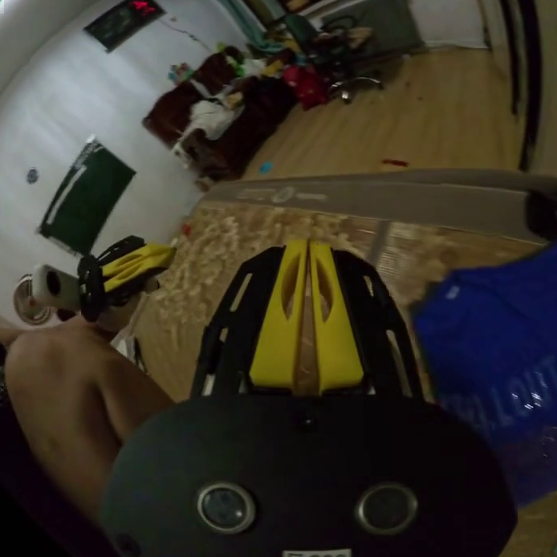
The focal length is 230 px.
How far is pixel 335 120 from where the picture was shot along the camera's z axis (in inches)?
66.43

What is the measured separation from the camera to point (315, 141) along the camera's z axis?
1.74m

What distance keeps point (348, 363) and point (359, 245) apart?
49.2cm

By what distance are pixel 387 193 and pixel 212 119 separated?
2256 mm

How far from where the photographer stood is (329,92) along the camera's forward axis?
1835 millimetres

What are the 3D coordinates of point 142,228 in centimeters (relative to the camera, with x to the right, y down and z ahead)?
(-174.4, -58.2, 257.5)

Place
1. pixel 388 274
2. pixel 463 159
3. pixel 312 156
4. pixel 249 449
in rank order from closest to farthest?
pixel 249 449 < pixel 388 274 < pixel 463 159 < pixel 312 156

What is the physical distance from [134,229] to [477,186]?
10.358 ft

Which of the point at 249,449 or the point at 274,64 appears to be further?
the point at 274,64

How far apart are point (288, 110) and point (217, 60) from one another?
1277mm

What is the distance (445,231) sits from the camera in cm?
38.5

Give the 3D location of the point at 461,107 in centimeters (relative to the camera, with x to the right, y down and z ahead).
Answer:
(122.4, -114.8, 90.7)

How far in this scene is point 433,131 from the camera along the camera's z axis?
1.01 m

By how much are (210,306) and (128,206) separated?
8.071 feet

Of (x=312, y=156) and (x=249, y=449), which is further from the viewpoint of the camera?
(x=312, y=156)

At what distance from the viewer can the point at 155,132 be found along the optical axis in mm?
2190

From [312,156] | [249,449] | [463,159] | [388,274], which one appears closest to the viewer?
[249,449]

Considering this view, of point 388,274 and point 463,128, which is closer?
point 388,274

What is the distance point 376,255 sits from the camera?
476mm

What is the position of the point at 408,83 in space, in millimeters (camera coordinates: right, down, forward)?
(1107, -1722, 1296)

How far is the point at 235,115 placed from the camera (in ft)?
6.67

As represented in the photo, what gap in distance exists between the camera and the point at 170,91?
201.9 cm

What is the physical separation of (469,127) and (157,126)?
3.08 meters
